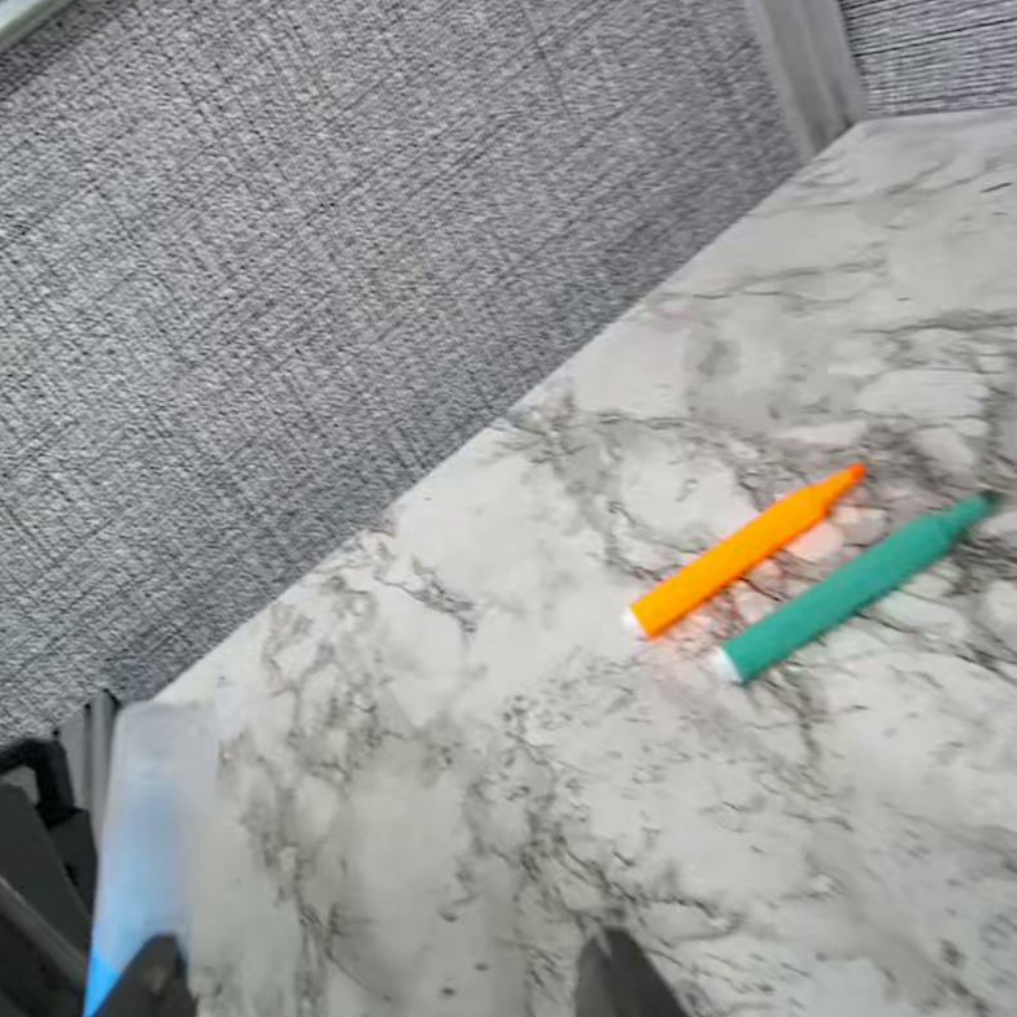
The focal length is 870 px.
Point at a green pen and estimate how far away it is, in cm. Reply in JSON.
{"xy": [911, 549], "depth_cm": 33.2}
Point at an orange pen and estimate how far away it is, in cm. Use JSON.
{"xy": [799, 511], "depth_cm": 38.1}
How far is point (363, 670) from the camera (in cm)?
49.5
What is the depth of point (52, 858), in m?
0.191
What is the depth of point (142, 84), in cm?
57.5
